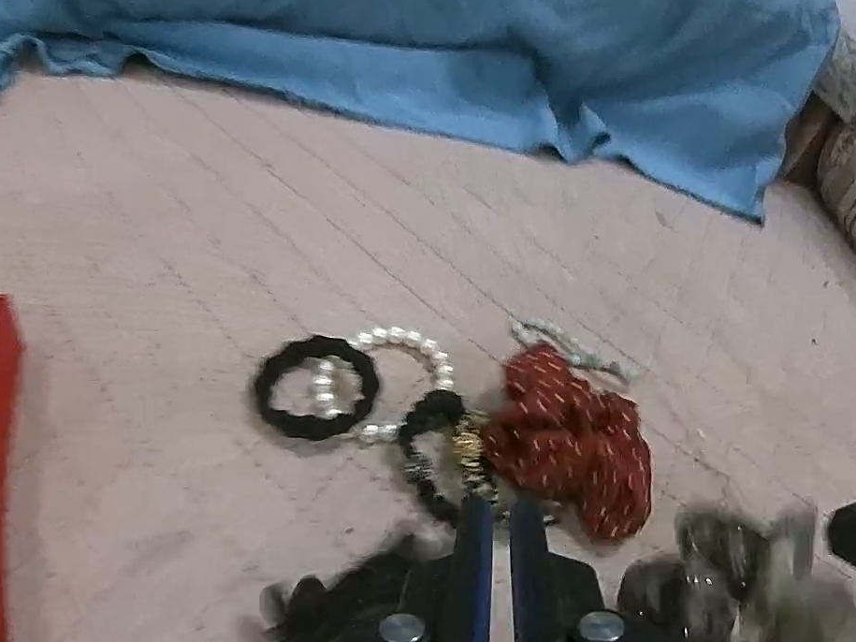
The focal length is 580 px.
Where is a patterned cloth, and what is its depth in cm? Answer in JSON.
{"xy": [565, 439], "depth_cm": 25.4}
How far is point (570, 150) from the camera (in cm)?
47.7
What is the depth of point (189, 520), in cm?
19.5
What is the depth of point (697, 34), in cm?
47.7
